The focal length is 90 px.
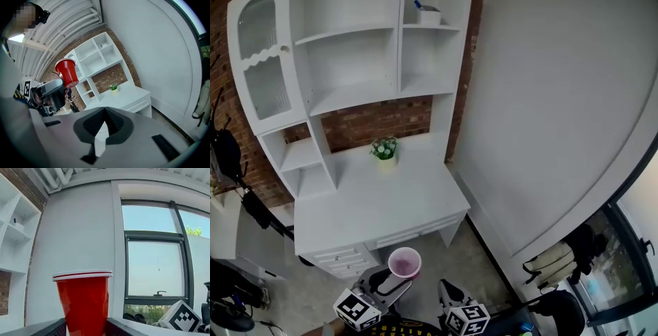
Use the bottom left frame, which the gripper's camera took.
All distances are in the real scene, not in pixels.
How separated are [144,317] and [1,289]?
63.41 inches

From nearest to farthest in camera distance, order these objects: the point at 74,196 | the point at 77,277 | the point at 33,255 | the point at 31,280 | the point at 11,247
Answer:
the point at 77,277 < the point at 11,247 < the point at 31,280 < the point at 33,255 < the point at 74,196

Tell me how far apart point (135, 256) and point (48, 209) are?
1.451 m

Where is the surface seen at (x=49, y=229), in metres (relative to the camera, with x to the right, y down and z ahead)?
(-0.732, -0.342, 1.169)

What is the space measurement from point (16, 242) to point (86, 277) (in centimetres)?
108.4

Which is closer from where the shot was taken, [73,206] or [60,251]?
[60,251]

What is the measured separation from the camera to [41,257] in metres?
1.025

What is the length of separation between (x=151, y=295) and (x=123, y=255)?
0.625m

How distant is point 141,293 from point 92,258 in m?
0.721

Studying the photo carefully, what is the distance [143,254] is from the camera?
4.038 ft

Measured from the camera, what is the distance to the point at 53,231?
1.143 meters

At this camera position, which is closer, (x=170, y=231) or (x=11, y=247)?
(x=11, y=247)

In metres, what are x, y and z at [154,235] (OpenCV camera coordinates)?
(0.664, -0.241, 1.281)

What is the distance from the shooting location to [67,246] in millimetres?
1042

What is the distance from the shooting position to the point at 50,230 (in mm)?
1154

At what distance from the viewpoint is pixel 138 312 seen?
1004 mm

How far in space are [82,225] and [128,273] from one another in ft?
2.615

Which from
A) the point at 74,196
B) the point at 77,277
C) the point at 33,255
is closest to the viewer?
the point at 77,277

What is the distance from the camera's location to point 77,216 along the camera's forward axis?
1.180 meters

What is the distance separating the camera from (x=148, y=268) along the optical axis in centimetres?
116.0

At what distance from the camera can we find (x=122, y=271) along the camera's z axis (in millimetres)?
879

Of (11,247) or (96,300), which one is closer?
(96,300)

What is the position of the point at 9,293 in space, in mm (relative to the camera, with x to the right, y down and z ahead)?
(-889, 346, 562)
